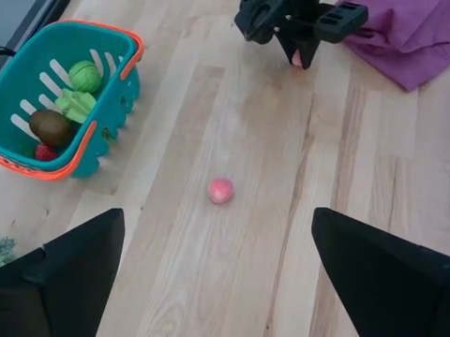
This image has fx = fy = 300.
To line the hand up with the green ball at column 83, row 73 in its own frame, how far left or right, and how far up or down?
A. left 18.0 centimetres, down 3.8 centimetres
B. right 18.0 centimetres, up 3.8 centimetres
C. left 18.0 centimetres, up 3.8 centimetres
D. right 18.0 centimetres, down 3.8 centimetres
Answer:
C
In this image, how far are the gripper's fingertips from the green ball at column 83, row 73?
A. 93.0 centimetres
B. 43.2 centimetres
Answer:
B
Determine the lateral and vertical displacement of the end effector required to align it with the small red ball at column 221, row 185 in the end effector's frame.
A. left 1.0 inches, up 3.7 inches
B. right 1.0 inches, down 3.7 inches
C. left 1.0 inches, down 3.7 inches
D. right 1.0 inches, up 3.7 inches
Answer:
B
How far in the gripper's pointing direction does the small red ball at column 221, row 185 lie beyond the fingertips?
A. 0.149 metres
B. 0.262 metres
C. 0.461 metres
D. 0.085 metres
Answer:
B
